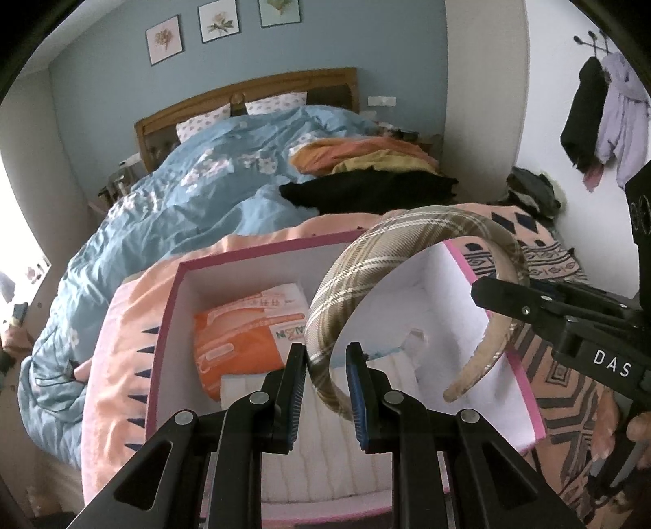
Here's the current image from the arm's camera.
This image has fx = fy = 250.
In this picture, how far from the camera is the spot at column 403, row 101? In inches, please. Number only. 62.8
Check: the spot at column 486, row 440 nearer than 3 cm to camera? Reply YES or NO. NO
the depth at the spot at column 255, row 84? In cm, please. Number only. 131.0
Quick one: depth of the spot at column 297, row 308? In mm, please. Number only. 239
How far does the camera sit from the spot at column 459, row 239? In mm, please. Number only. 413
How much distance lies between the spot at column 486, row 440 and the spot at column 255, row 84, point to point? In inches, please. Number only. 79.8
